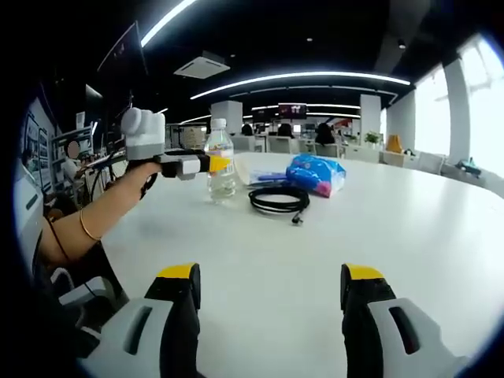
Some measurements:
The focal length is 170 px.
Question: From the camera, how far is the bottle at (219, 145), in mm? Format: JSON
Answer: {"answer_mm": 300}

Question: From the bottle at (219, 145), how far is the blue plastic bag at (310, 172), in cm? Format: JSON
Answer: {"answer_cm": 23}

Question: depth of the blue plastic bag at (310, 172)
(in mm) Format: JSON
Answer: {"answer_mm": 412}

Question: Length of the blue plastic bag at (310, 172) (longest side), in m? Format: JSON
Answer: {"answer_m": 0.16}

